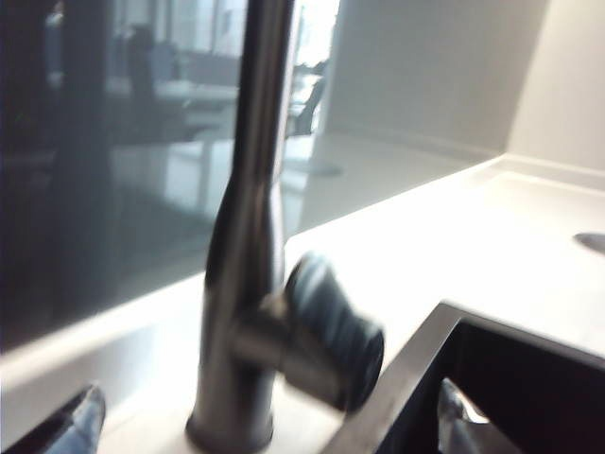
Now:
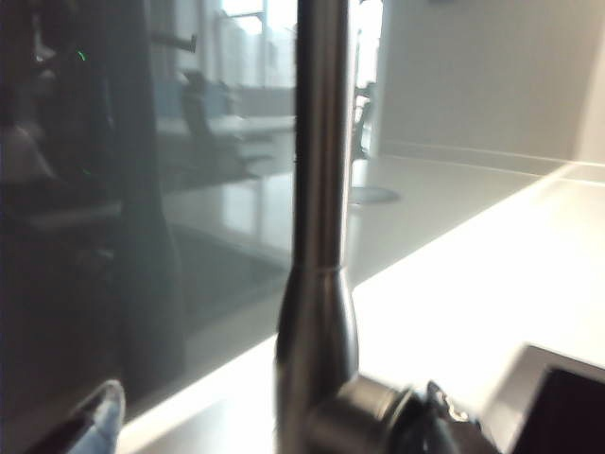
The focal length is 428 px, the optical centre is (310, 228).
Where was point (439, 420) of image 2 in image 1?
on the gripper
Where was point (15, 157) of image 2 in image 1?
out of view
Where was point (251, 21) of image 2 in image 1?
out of view
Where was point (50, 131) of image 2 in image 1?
out of view
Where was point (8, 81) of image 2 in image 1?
out of view
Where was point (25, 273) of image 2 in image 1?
out of view
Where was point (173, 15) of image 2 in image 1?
out of view
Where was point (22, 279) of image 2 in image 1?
out of view
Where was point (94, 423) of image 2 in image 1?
on the gripper
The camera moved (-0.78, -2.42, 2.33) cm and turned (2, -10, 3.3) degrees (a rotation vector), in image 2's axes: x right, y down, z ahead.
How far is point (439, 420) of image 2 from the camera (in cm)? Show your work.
In image 1: it moves with the camera, so can't triangulate
Depth by eye ~ 8.5 cm
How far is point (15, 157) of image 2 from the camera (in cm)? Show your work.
In image 1: out of view, so can't triangulate
Depth by eye ~ 14.8 cm
